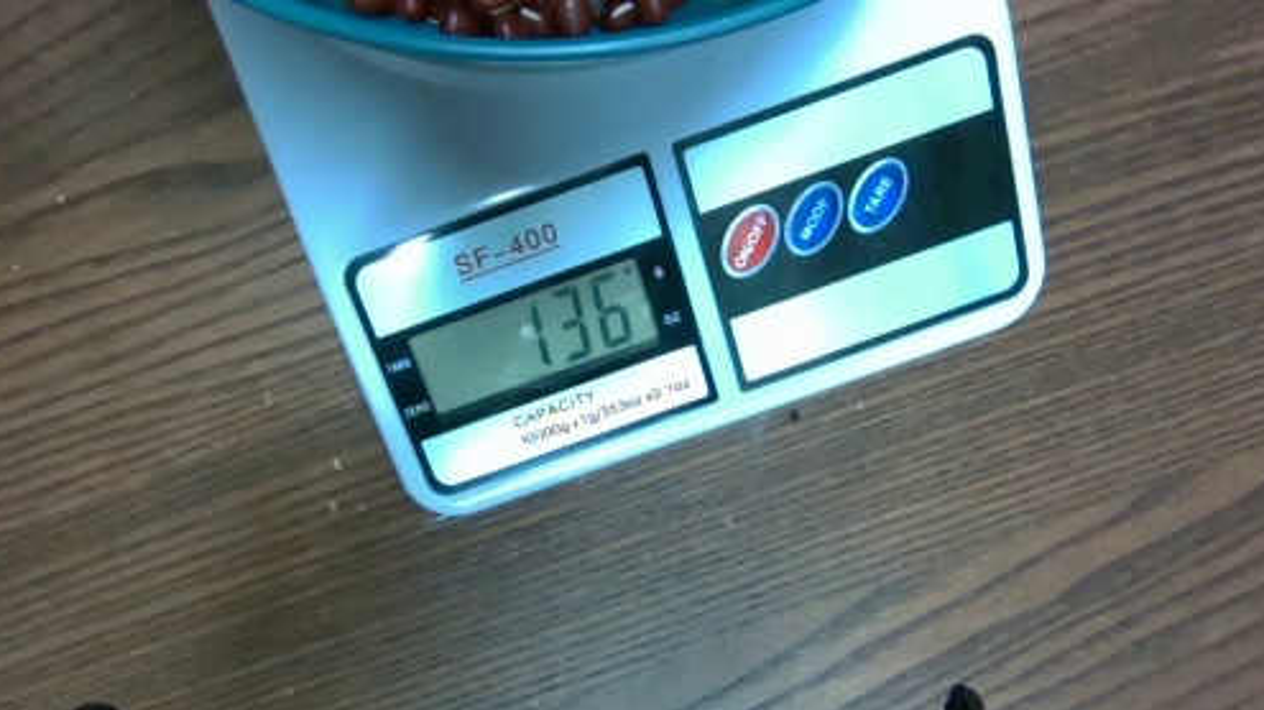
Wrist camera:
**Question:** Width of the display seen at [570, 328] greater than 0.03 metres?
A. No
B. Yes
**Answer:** A. No

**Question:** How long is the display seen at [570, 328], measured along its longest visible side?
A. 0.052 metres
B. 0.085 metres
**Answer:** A. 0.052 metres

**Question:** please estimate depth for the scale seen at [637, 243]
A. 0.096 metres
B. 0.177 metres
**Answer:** B. 0.177 metres

